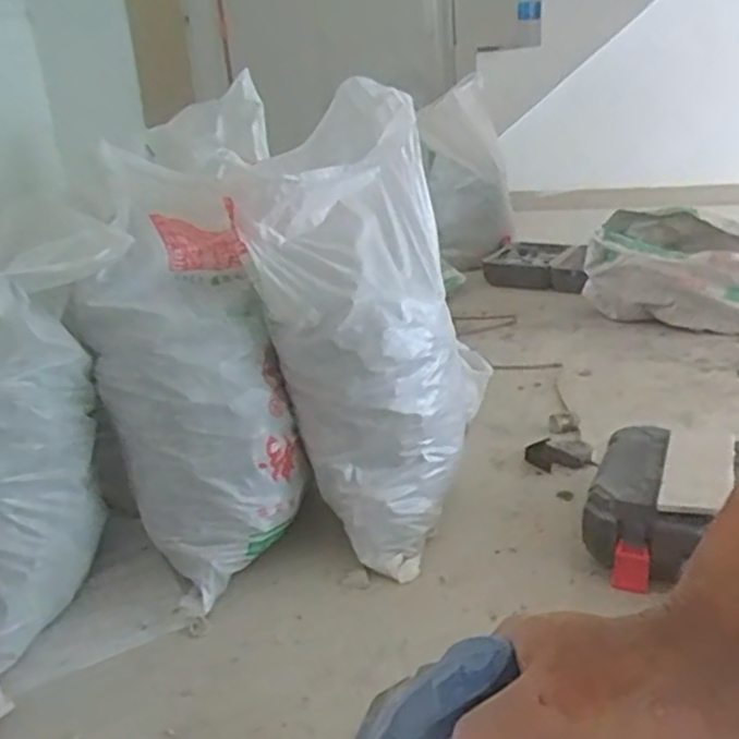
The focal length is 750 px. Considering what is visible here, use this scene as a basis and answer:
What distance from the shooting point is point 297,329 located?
1.121 metres

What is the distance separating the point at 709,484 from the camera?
41.50 inches

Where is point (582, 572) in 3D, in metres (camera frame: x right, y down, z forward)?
(0.314, 0.299, 1.111)

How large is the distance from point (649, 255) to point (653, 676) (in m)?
1.763

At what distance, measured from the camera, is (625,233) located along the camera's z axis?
2.000 m

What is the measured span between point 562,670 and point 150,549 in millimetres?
1111

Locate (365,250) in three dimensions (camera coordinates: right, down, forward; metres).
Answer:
(-0.006, -0.175, 1.103)

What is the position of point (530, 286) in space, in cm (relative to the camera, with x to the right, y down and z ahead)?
(50.0, -25.9, 234.4)

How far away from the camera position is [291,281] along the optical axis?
3.701 ft

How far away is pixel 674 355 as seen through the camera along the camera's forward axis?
6.051ft

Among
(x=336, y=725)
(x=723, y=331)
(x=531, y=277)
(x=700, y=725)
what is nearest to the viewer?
(x=700, y=725)

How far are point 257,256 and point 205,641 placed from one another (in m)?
0.550

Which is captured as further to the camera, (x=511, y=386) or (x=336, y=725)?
(x=511, y=386)

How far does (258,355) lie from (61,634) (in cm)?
49.0

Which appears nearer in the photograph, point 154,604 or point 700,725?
point 700,725

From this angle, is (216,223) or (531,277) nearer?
(216,223)

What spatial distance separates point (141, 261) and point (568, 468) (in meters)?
0.813

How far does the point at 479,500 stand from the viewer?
1.318 metres

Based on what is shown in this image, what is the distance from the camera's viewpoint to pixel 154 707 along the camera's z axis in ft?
3.123

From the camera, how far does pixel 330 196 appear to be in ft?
3.836

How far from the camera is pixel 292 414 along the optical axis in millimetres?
1190

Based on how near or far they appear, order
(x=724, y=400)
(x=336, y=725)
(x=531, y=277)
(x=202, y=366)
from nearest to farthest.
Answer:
(x=336, y=725) → (x=202, y=366) → (x=724, y=400) → (x=531, y=277)

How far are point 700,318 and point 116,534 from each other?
1.487m
